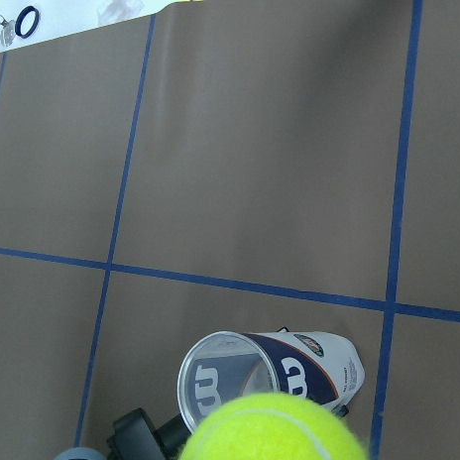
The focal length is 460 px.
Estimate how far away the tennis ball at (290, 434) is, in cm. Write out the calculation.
True size ≈ 5.3 cm
Endpoints: (192, 434), (352, 434)
Size in the image = 352 − 192 = 160 px
Distance = focal length × true size ÷ size in the image = 460 × 5.3 ÷ 160 = 15.2 cm
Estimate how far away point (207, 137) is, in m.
0.620
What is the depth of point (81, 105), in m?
0.775
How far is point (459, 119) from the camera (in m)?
0.456
